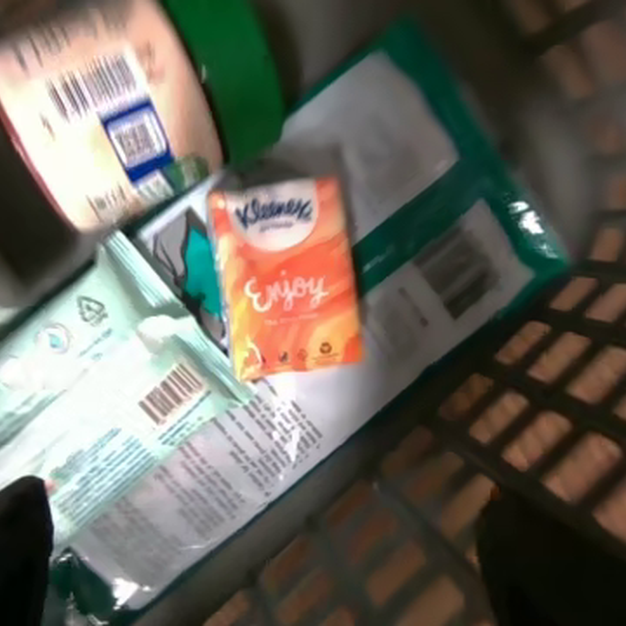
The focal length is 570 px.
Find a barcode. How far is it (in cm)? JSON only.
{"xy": [181, 385], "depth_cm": 22.5}
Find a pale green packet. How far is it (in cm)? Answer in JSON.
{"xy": [106, 379], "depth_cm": 21.8}
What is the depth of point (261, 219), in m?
0.21
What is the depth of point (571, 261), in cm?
26.7
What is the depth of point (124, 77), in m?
0.17
